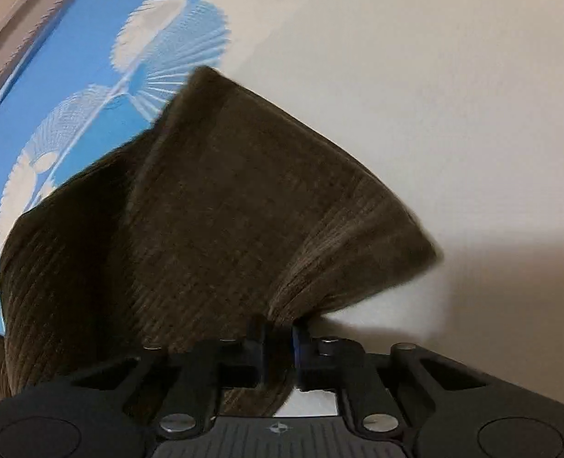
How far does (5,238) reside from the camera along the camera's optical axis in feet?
1.159

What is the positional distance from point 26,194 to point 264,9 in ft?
1.188

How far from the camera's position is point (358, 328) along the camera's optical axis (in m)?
0.149

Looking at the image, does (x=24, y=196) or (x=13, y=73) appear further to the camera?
(x=13, y=73)

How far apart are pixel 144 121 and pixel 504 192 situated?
29.4 cm

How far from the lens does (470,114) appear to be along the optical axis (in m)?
0.178

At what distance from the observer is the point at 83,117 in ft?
1.166

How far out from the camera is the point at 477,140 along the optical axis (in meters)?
0.172

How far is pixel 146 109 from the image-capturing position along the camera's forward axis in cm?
30.0

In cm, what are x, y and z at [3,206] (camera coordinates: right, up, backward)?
(-40.8, 3.8, -38.6)

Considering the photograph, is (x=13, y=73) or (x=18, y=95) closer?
(x=18, y=95)

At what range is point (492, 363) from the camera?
0.131 m

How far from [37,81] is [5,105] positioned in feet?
0.643

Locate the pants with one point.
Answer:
(191, 219)

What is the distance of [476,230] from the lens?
15.7 cm

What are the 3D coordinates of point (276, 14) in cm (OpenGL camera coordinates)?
(-0.5, 20.1, -27.8)

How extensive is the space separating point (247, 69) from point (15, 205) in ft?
1.181

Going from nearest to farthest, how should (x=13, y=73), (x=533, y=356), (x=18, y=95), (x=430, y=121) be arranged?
(x=533, y=356)
(x=430, y=121)
(x=18, y=95)
(x=13, y=73)
